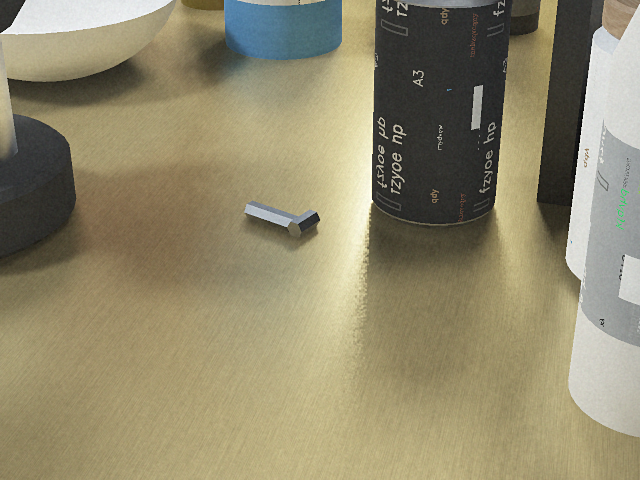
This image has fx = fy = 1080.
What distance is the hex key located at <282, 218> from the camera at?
Roughly 21.7 in.
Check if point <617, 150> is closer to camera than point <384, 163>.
Yes
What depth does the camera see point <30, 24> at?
Roughly 32.2 in.
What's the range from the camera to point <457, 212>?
Approximately 21.6 in.
